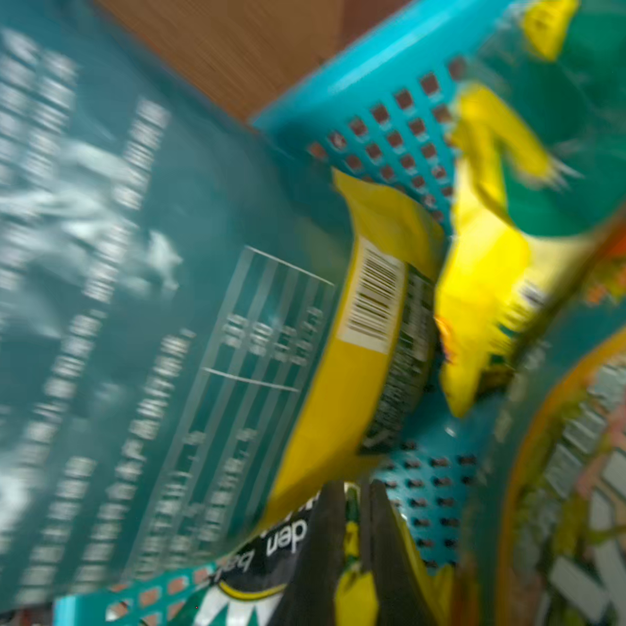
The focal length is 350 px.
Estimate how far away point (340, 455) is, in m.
0.144
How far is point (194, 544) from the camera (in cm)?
11.9
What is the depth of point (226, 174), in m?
0.104
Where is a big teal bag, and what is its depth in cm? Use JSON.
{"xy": [141, 340], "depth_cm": 9.8}
